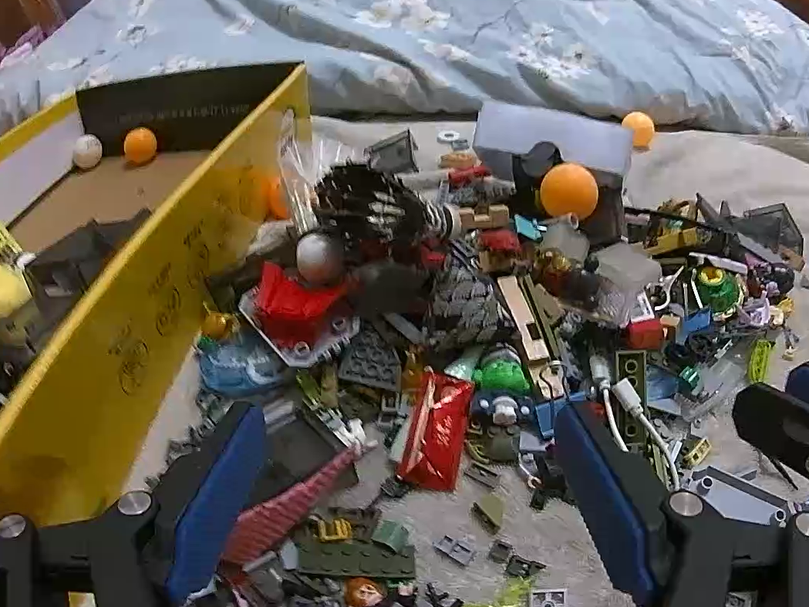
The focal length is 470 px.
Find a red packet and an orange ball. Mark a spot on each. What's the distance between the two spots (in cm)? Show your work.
Red packet: pixel (437, 439), depth ~ 20.5 cm
Orange ball: pixel (569, 191), depth ~ 29.1 cm
Offset across the image ~ 15.8 cm
Depth offset = 29.1 - 20.5 = 8.6 cm
Distance = sqrt(offset across the image**2 + depth offset**2) = sqrt(15.8**2 + 8.6**2) = 18.0 cm
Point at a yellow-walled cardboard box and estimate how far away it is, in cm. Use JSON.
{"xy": [105, 349], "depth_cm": 17.0}
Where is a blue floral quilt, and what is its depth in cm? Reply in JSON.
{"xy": [474, 18], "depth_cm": 56.5}
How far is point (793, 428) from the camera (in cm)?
9.4
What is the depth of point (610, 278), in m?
0.251
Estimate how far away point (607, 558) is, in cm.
7.5
